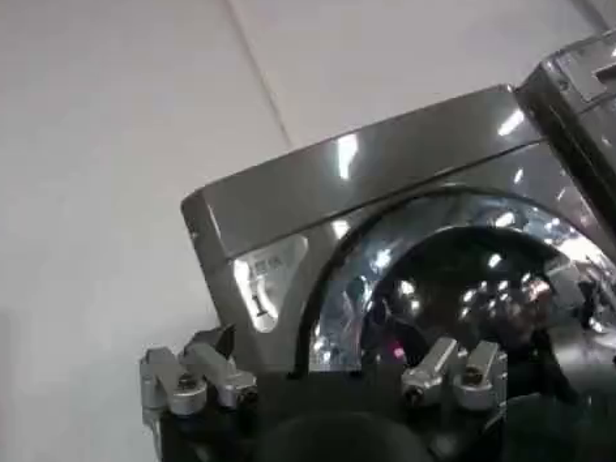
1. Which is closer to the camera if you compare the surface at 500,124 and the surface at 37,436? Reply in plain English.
Pretty sure it's the surface at 500,124.
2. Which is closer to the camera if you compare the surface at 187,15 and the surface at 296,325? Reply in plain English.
Pretty sure it's the surface at 296,325.
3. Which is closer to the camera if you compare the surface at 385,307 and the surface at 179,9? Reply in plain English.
Pretty sure it's the surface at 385,307.
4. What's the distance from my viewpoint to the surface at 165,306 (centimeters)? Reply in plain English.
145 cm, roughly.
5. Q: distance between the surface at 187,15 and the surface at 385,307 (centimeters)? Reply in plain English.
They're about 176 cm apart.
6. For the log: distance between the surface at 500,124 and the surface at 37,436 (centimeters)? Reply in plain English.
It's about 151 cm.
